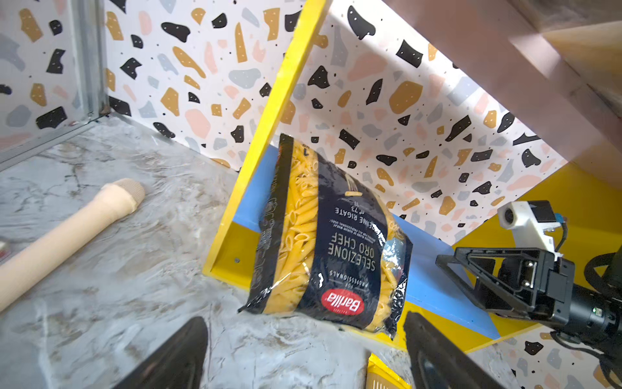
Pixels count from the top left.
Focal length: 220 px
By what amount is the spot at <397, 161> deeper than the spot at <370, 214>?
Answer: 24.5 cm
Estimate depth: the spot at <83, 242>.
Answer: 27.9 cm
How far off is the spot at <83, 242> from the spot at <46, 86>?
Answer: 31.1 cm
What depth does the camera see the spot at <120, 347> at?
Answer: 24.7 cm
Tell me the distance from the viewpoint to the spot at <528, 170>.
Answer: 54.1 cm
